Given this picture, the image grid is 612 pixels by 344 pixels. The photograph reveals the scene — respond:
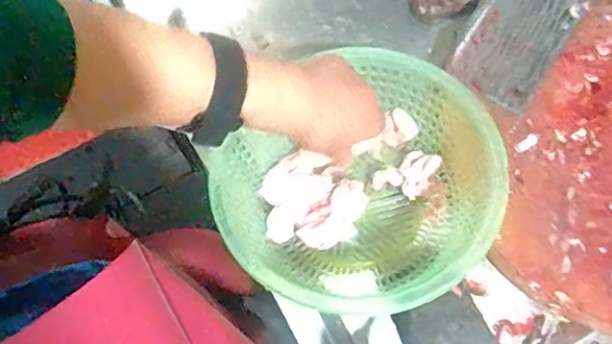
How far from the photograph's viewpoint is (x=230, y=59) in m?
0.397

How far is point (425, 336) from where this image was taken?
532 millimetres

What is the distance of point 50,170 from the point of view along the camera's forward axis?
462 mm

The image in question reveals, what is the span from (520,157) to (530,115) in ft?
0.148

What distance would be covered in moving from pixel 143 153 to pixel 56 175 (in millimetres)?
71

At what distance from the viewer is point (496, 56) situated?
59.3 centimetres

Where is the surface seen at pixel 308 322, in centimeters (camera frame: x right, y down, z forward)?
(0.3, 14.2, 54.7)

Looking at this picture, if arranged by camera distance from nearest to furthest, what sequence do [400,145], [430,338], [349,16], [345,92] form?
[345,92] < [430,338] < [400,145] < [349,16]

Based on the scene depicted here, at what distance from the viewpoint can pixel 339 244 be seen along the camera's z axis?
561 millimetres

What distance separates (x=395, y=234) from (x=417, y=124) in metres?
0.112

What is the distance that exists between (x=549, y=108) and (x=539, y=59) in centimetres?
5.3

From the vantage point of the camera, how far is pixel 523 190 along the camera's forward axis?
0.567 meters

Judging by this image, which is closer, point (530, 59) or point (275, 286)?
point (275, 286)

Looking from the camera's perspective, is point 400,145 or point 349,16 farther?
point 349,16

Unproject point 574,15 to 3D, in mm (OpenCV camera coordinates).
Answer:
(284, -165, 610)

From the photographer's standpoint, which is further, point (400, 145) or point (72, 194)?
point (400, 145)

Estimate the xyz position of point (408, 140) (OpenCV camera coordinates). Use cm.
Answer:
(10.5, -3.2, 58.9)

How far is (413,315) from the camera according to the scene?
535 mm

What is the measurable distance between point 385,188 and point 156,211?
0.222 m

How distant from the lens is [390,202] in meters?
0.571

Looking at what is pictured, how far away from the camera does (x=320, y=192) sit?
578mm

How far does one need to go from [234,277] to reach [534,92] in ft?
1.156

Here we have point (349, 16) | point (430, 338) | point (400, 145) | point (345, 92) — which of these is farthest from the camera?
point (349, 16)
